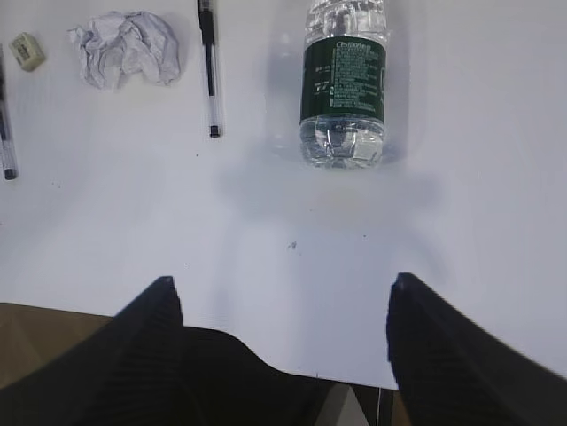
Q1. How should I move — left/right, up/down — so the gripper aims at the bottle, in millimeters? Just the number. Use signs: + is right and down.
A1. 46, -21

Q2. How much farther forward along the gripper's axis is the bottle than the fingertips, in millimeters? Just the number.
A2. 194

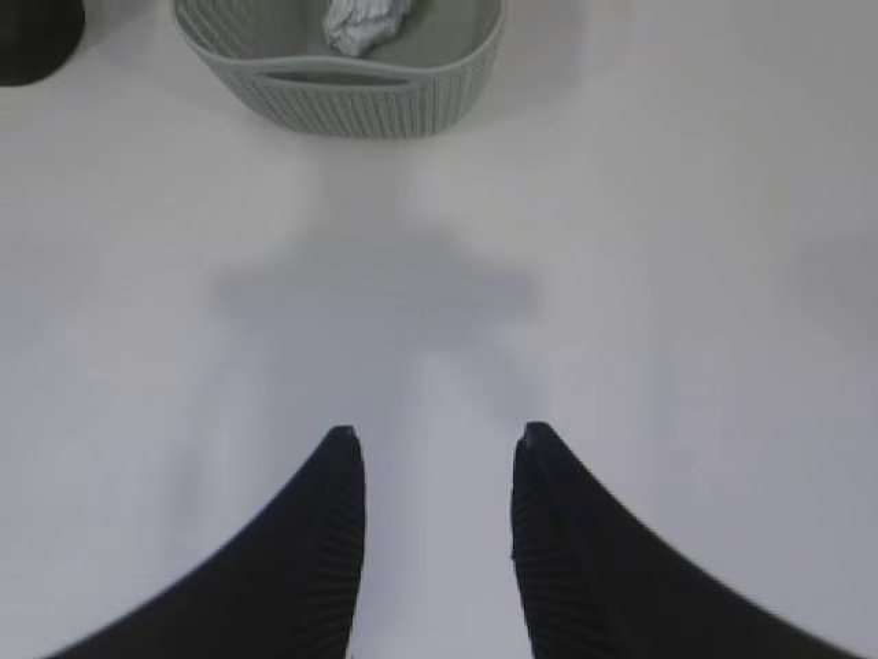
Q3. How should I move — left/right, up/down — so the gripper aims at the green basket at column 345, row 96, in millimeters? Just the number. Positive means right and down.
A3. -37, -32

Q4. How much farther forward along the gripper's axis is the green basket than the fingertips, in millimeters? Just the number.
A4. 220

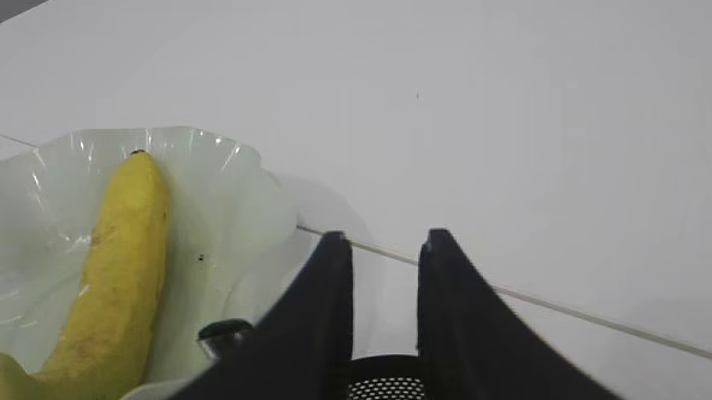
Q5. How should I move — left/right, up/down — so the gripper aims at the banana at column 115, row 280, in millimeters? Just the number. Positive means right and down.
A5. -131, 121

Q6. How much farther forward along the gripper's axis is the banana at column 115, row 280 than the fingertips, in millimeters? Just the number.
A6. 143

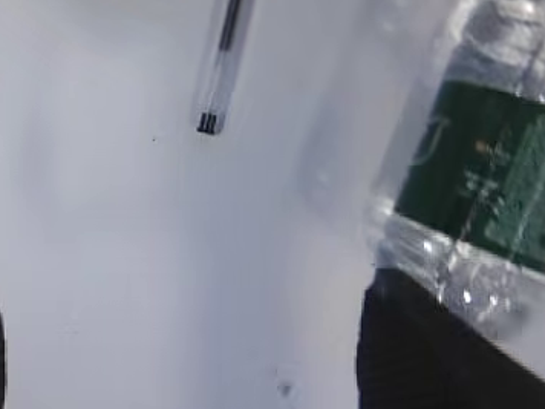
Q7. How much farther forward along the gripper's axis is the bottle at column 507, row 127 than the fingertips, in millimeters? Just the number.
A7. 136

